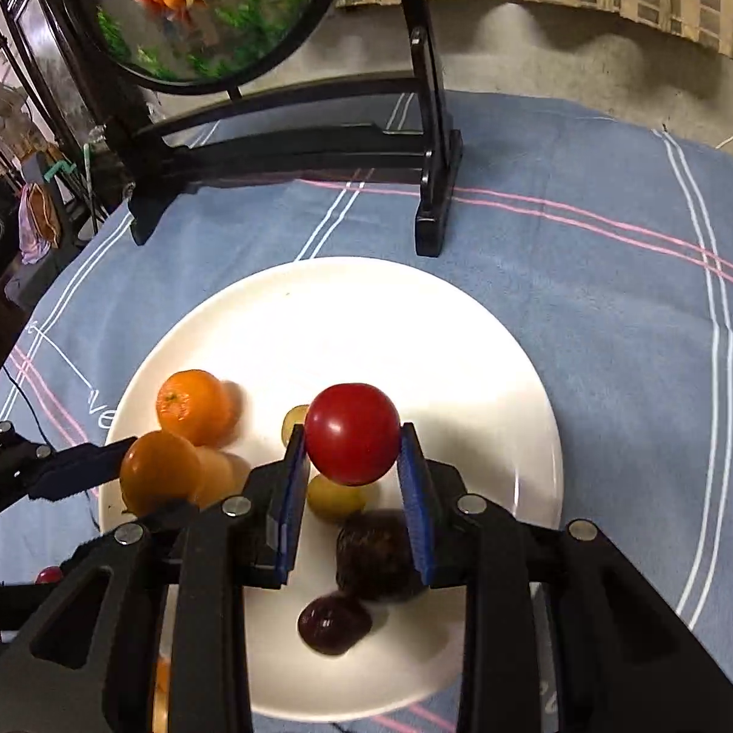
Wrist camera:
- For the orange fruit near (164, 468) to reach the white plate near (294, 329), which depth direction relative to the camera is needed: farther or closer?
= farther
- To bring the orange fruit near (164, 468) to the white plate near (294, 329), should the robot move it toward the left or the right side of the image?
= right
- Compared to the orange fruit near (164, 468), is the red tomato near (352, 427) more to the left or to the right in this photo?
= right
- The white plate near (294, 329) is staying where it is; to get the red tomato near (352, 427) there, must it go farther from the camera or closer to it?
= farther
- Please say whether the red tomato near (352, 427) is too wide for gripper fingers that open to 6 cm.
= no
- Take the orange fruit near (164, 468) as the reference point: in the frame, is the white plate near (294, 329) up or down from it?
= up
